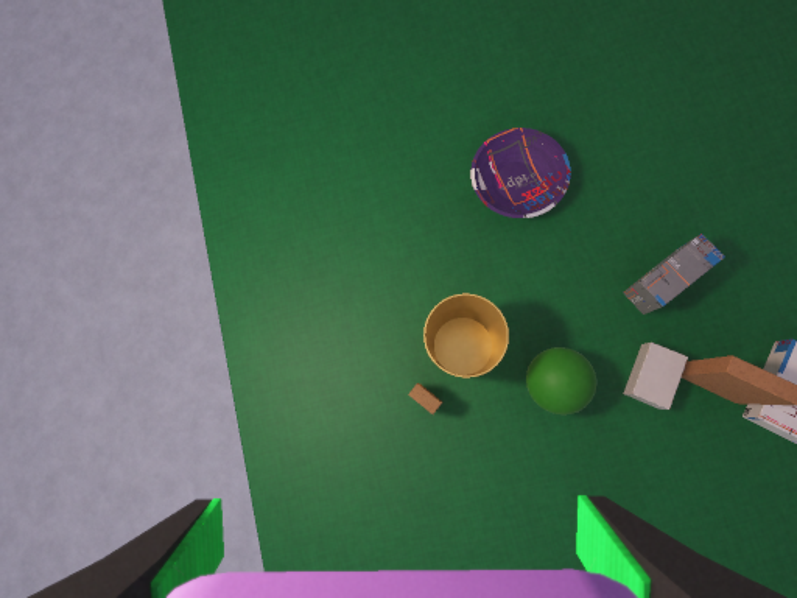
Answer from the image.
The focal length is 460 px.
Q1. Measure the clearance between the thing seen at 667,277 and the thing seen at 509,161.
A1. Around 11.7 centimetres.

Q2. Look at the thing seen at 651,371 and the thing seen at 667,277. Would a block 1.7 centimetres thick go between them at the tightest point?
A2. Yes.

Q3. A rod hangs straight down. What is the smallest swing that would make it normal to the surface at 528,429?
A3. Around 0°.

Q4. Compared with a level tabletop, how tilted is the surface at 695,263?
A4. Around 0°.

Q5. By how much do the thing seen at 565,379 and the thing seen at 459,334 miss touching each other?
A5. Around 3.5 centimetres.

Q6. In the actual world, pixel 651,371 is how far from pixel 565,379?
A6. Around 10.3 centimetres.

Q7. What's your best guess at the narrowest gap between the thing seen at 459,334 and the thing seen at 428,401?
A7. Around 2.6 centimetres.

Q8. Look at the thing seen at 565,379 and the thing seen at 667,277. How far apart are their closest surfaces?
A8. Around 8.8 centimetres.

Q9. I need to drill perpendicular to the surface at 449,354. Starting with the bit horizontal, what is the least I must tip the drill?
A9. Around 89°.

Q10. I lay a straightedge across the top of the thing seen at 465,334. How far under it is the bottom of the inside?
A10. Around 10.0 centimetres.

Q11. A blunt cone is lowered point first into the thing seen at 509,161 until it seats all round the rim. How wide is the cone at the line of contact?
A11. Around 10.1 centimetres.

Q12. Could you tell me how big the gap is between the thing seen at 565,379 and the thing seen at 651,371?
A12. Around 3.9 centimetres.

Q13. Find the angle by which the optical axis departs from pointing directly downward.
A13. Around 13°.

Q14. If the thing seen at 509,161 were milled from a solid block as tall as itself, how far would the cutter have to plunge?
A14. Around 2.3 centimetres.

